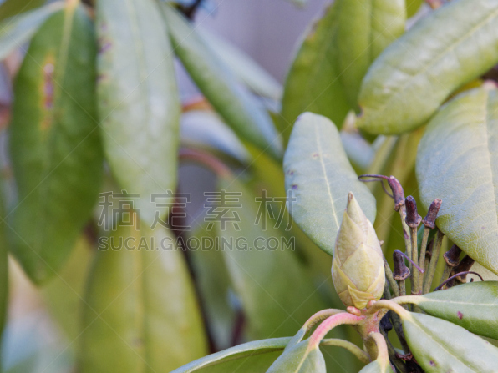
The range from the camera to the thin twig at pixel (433,260) is 19.5 cm.
The distance between the lens and the pink stem at pixel (331,325) is 17.0 cm.
Along the camera's viewing axis, point (473,67) is 24.1 cm out.
The photo places point (359,4) at a depth of 25.6 cm.
The depth of point (373,106) is 23.9 cm.
Measured point to point, point (359,4) and the thin twig at pixel (433,260) are 11.3 cm apart.
Point (133,61) lies at roughly 27.9 cm from the camera.
A string stretched from point (473,67) to the pink stem at pixel (331,325) would measure 12.7 cm.
